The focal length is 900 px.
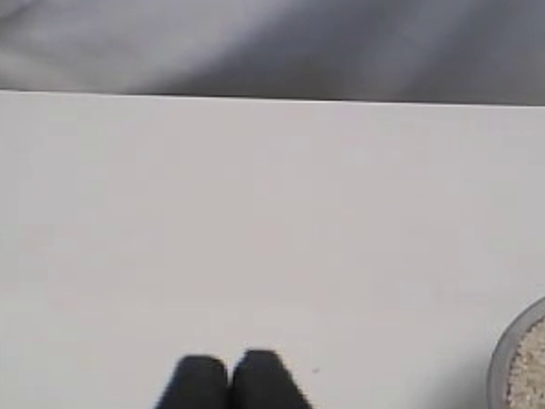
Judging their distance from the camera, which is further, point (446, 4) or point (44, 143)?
point (446, 4)

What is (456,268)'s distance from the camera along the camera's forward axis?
497 millimetres

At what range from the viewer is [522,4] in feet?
2.81

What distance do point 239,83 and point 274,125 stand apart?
221 mm

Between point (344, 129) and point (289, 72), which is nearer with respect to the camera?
point (344, 129)

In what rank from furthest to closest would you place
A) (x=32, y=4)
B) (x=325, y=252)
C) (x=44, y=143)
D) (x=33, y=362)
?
1. (x=32, y=4)
2. (x=44, y=143)
3. (x=325, y=252)
4. (x=33, y=362)

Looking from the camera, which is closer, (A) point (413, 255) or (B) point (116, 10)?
(A) point (413, 255)

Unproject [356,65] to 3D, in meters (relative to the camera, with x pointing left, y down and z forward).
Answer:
(-0.080, -0.133, 0.872)

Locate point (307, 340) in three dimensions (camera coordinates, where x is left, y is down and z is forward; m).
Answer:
(-0.017, 0.066, 0.437)

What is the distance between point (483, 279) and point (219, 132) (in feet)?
0.72

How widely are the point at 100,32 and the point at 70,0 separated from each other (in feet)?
0.13

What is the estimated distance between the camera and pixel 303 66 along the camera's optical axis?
0.86m

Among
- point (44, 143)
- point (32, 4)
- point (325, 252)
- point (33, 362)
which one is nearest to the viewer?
point (33, 362)

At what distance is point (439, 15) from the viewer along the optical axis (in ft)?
2.79

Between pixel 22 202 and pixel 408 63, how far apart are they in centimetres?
46.6

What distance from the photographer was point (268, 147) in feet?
2.00

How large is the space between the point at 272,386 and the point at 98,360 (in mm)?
318

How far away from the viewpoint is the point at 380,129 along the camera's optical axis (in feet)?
2.10

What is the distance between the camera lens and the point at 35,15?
752 mm

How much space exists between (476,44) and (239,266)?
48.2cm

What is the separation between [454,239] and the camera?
1.713 feet

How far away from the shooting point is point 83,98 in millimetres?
653

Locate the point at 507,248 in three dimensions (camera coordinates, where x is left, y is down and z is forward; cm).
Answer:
(-13.1, 2.5, 51.6)
